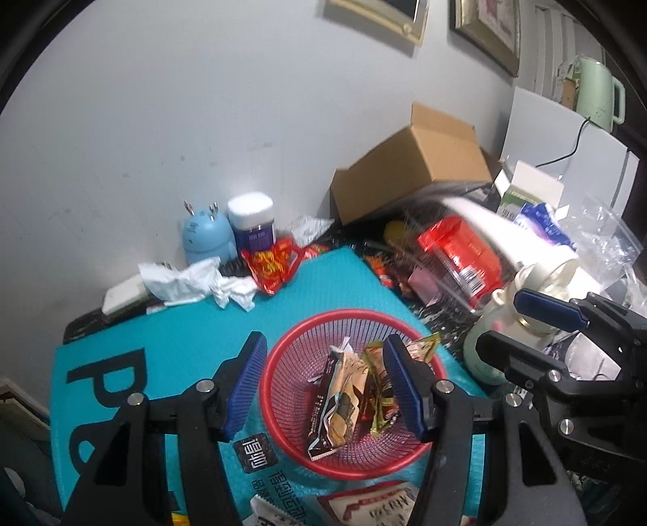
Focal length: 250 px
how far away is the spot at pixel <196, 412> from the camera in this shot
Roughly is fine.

Approx. 6 cm.

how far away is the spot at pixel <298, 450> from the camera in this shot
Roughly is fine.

Approx. 16 cm.

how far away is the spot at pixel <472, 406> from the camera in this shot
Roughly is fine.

Approx. 6 cm.

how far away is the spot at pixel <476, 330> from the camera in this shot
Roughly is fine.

Approx. 26 cm.

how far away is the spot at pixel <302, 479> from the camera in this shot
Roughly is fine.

Approx. 18 cm.

